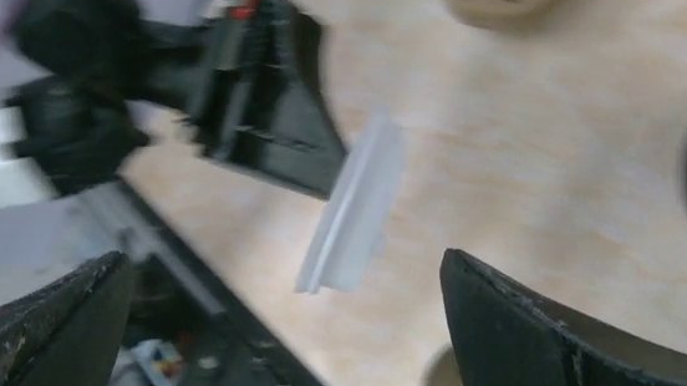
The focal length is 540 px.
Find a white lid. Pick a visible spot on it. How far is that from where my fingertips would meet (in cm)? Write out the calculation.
Where the fingertips would meet: at (285, 262), depth: about 14.9 cm
White lid: at (349, 233), depth: about 20.1 cm
Ahead = object depth - fingertip depth = 20.1 - 14.9 = 5.2 cm
Right of the fingertips: about 2.2 cm
Down from the fingertips: about -0.4 cm
Total distance = sqrt(ahead^2 + right^2 + down^2) = sqrt(5.2^2 + 2.2^2 + (-0.4)^2) = 5.7 cm
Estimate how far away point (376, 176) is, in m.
0.20
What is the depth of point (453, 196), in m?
0.51
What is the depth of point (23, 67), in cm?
70.2
